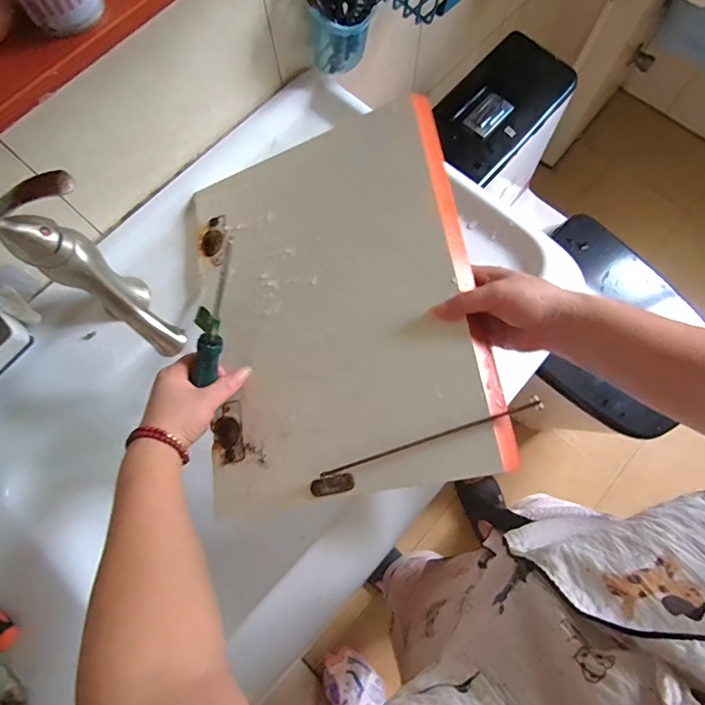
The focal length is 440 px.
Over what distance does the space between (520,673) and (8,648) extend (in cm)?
46.3

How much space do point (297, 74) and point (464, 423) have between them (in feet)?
1.657

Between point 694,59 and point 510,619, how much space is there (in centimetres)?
152.4

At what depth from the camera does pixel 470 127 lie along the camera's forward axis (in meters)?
0.711

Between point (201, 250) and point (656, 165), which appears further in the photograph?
point (656, 165)

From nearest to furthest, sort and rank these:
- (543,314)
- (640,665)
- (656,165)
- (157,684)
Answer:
1. (640,665)
2. (157,684)
3. (543,314)
4. (656,165)

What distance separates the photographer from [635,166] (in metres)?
1.474

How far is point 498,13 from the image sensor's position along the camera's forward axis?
943 mm

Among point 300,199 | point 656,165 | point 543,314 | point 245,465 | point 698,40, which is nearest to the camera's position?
point 543,314

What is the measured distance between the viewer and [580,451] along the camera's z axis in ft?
4.082

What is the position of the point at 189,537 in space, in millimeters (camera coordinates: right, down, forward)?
(-119, 135, 323)

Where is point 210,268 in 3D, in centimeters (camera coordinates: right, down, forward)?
(-16.5, -9.7, 51.3)

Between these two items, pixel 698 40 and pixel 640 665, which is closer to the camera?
pixel 640 665

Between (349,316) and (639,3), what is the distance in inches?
53.52

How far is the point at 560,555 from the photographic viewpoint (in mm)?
258

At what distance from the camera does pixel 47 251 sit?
0.380m

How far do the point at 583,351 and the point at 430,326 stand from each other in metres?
0.127

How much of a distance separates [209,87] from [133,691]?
543 mm

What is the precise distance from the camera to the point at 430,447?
1.252 feet

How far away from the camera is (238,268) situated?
489 mm

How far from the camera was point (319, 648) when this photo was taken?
1.145 meters

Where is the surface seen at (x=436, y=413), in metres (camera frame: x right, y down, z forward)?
(0.072, 0.052, 0.380)

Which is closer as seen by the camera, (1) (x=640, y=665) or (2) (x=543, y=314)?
(1) (x=640, y=665)
